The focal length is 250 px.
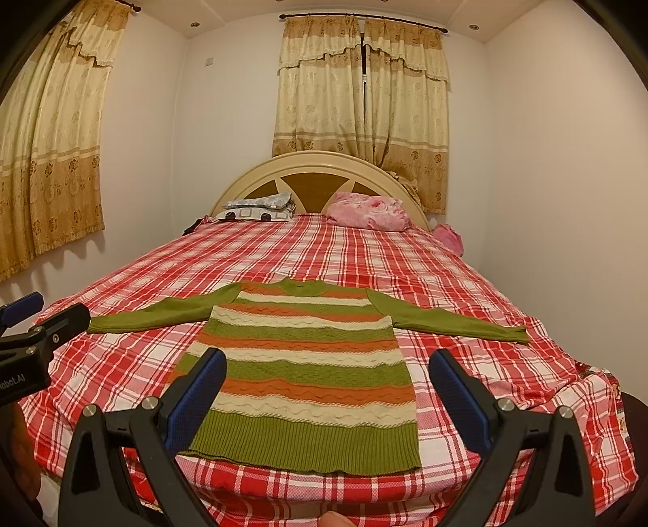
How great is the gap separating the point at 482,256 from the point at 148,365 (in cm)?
246.9

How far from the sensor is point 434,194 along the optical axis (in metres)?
1.870

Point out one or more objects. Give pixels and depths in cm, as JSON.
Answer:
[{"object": "small knitted sweater", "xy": [307, 365], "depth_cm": 40.1}, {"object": "red plaid bed", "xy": [486, 291], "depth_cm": 75.0}]

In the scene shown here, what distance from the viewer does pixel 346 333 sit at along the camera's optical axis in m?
0.494

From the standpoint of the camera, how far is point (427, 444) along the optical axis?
0.837 ft

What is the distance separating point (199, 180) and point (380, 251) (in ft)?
6.159

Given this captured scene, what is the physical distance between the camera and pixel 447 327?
51.8cm

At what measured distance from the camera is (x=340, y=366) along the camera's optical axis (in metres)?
0.400

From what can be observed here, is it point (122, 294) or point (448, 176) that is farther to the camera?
point (448, 176)

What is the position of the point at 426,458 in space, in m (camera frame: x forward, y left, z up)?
(0.235, -0.127, -0.226)

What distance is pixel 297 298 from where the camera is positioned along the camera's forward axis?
2.137ft

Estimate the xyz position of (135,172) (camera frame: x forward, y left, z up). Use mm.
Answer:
(1472, 1582, 889)

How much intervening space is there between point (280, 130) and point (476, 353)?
206.2 cm

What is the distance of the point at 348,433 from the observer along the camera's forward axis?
28.1 cm

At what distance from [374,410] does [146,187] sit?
2348mm

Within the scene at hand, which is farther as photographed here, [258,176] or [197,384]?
[258,176]

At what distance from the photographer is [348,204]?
168.4cm

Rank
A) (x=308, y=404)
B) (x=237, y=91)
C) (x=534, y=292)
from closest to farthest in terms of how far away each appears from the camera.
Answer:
(x=308, y=404) < (x=534, y=292) < (x=237, y=91)
